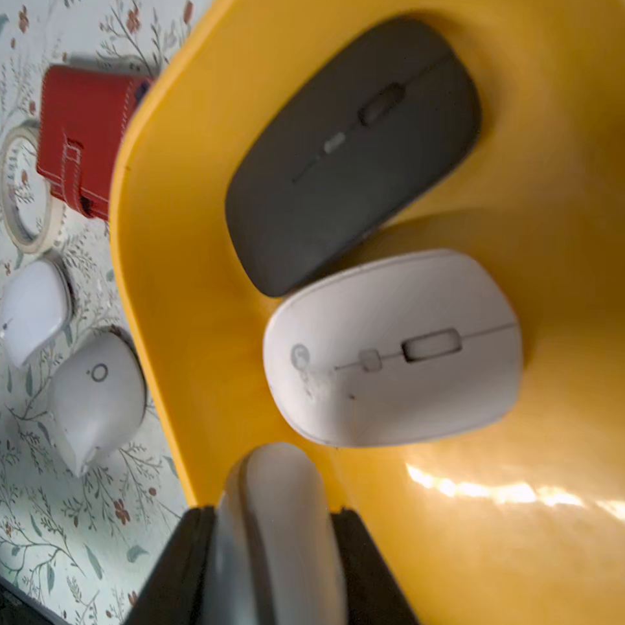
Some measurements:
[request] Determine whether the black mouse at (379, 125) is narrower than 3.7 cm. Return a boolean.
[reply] False
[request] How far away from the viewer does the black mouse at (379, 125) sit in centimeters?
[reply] 14.0
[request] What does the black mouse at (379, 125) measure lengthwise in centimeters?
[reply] 10.4
